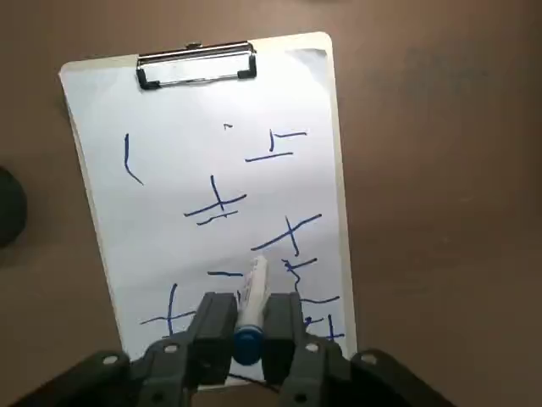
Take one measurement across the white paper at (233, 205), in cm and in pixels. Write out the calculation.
Real size ≈ 21.5 cm
Endpoints: (93, 217), (337, 197)
Size in the image = √((337 − 93)² + (217 − 197)²) = 245 px
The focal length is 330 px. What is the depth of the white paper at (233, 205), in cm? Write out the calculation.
Depth = focal length × real size / size in the image = 330 × 21.5 / 245 = 29.0 cm
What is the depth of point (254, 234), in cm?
29.3
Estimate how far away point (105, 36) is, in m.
0.262
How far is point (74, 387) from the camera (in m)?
0.082
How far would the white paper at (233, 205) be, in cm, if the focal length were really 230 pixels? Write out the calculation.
Depth = focal length × real size / size in the image = 230 × 21.5 / 245 = 20.2 cm
